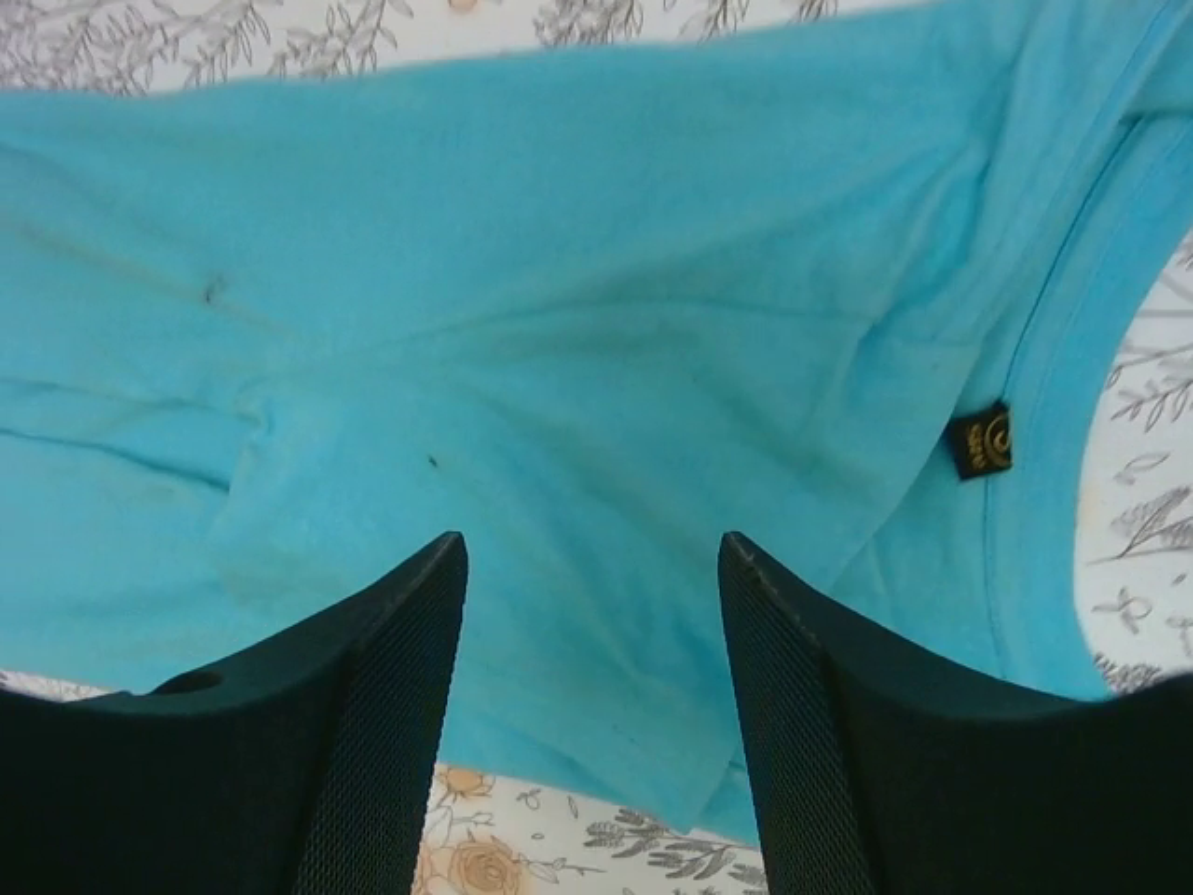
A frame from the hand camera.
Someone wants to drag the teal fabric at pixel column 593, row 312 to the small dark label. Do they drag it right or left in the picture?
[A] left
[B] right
[B] right
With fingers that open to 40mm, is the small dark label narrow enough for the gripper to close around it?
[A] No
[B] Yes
[B] Yes
